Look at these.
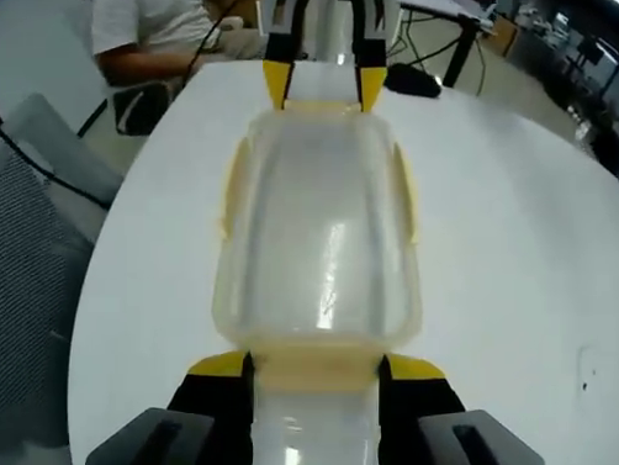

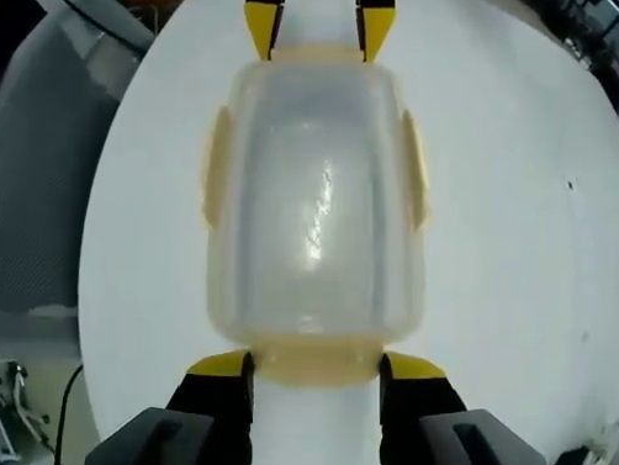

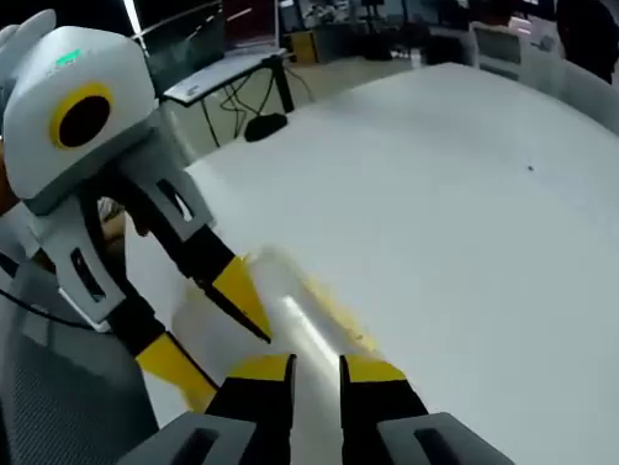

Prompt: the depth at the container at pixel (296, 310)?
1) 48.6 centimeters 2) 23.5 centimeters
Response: 2

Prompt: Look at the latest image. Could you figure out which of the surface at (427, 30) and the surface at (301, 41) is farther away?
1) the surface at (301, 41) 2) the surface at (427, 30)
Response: 1

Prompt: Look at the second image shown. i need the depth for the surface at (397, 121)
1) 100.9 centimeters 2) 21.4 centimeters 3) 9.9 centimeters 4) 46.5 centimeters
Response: 2

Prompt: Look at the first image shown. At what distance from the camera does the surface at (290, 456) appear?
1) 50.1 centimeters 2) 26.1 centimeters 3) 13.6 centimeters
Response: 3

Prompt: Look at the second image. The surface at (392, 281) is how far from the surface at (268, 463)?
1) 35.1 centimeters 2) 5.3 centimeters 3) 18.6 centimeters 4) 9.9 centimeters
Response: 3

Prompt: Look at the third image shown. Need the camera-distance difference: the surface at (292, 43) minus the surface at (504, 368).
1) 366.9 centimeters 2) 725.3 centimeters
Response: 1

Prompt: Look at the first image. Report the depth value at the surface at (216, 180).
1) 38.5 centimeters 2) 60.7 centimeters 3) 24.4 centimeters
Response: 3

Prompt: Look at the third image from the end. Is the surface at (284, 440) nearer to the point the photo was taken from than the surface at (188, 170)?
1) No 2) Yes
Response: 2

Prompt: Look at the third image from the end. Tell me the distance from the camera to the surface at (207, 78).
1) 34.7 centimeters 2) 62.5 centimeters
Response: 1

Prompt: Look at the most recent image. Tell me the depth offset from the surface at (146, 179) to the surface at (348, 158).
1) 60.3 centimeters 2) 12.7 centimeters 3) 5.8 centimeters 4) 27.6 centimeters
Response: 4

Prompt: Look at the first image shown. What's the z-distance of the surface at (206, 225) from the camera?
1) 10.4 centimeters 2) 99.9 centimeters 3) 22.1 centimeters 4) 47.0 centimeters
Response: 3

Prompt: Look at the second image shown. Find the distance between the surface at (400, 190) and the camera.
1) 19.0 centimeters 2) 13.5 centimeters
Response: 1

